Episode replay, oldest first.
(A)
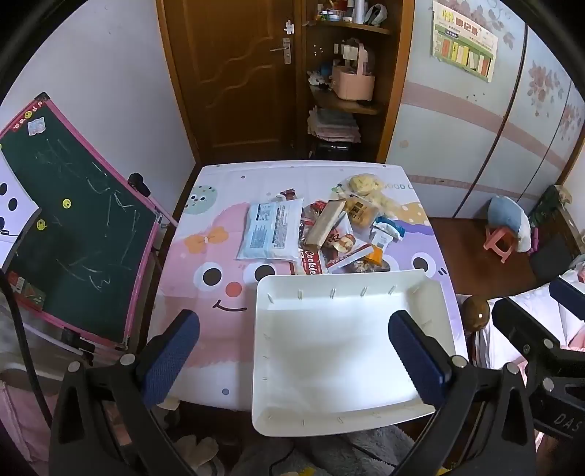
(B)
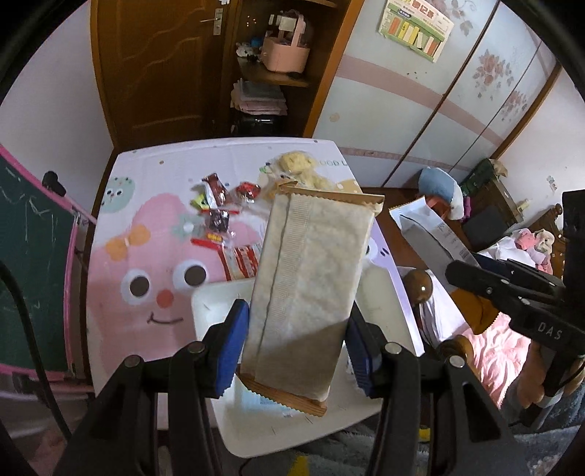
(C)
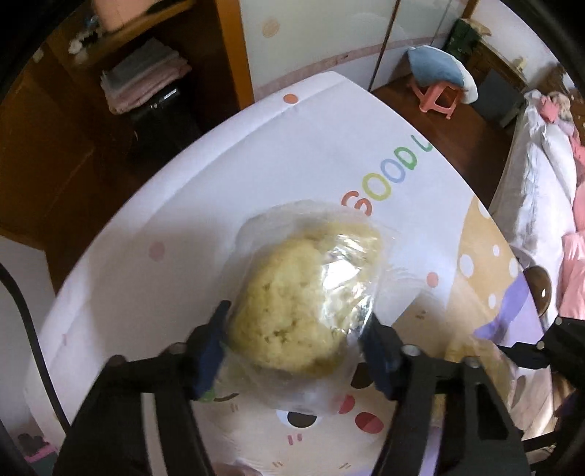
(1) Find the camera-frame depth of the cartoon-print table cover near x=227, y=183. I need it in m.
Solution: 0.140
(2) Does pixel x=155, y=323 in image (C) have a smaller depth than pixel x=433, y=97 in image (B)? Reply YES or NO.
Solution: YES.
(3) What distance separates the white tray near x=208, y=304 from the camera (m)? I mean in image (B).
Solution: 0.334
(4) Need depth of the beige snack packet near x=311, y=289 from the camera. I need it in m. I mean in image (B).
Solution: 0.106
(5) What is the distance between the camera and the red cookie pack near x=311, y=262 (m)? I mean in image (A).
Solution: 0.442
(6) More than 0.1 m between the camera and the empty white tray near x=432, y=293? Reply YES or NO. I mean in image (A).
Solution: YES.
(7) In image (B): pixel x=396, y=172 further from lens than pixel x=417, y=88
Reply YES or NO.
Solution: YES.
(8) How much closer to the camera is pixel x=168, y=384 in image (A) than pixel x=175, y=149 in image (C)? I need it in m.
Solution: 0.659
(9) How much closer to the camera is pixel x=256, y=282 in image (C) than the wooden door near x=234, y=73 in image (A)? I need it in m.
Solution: 1.017
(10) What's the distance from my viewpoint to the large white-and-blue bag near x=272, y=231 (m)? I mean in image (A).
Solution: 0.459
